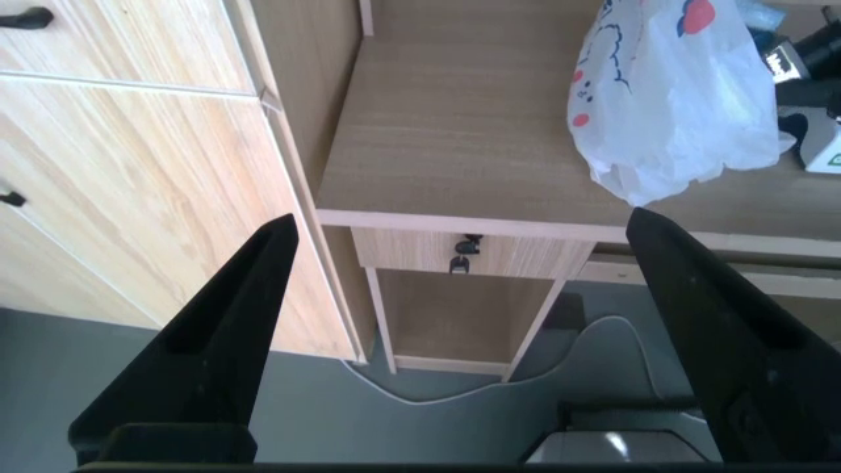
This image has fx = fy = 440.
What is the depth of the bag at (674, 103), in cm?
38.7
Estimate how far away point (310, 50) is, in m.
0.485
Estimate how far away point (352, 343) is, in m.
0.933
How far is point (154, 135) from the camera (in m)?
0.462
